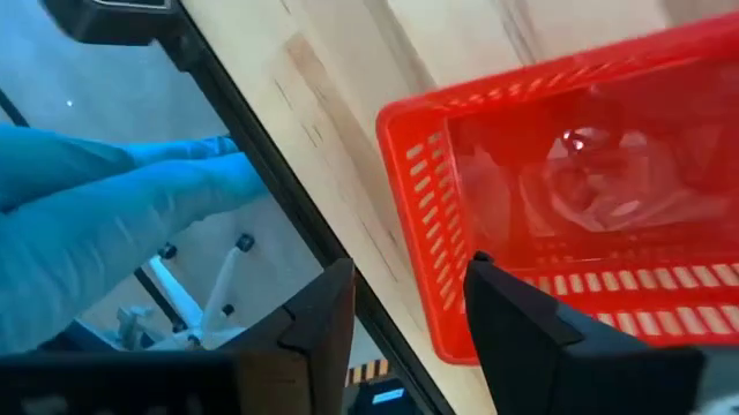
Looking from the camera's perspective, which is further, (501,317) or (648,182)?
(648,182)

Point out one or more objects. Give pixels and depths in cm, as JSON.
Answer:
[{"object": "loose red basket", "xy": [554, 197], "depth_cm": 18.0}]

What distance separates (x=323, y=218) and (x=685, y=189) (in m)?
0.18

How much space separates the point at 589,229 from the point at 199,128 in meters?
1.28

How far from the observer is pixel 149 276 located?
147.1 cm

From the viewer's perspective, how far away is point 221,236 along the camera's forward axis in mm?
1369

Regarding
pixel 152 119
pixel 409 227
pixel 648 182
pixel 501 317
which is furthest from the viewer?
pixel 152 119

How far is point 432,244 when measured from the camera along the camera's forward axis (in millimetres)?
160

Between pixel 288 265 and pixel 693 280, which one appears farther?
pixel 288 265

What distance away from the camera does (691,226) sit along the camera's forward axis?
165 millimetres

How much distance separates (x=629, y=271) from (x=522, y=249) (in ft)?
0.16

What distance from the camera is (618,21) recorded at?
0.15m

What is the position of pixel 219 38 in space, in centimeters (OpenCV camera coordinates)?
(-8.6, -9.4, 20.6)

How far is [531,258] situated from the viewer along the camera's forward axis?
19.5 cm

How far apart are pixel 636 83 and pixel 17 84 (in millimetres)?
2007

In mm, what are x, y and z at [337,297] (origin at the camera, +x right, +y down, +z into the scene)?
(-8, 19, 78)

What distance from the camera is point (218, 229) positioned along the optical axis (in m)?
1.36

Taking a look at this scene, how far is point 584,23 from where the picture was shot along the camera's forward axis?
15.3 cm
